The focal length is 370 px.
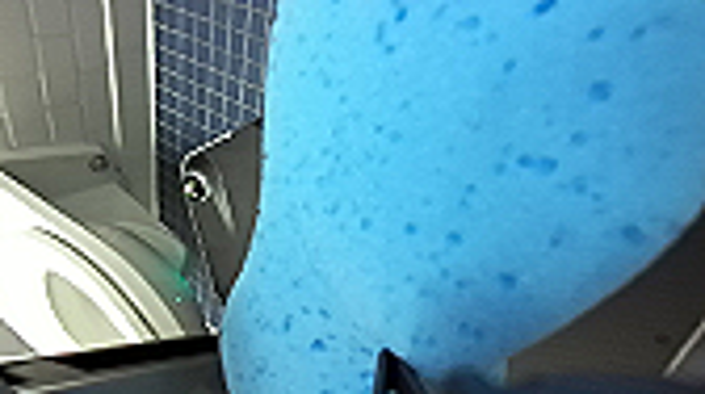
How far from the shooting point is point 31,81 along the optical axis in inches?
30.70

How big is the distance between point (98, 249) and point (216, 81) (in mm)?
474

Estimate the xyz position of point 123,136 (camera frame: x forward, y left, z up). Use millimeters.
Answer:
(1012, 607, 178)

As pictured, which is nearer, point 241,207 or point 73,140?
point 241,207

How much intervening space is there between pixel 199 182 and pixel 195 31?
0.473m

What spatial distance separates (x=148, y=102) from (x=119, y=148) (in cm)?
15.3

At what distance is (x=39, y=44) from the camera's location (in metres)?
0.763

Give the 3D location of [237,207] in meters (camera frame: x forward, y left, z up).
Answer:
(0.554, 0.160, -0.011)

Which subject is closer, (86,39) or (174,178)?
(86,39)

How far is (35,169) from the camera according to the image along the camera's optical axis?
2.719 ft

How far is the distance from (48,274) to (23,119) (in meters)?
0.361

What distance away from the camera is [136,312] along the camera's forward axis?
0.573 metres

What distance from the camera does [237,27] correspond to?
792mm

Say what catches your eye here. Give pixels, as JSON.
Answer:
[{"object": "sponge", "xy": [472, 178]}]

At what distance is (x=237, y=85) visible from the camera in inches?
33.68

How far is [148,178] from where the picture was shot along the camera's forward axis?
1.137 metres

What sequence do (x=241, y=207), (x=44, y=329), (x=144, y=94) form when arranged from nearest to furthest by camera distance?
(x=241, y=207), (x=44, y=329), (x=144, y=94)

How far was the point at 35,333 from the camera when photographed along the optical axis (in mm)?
766
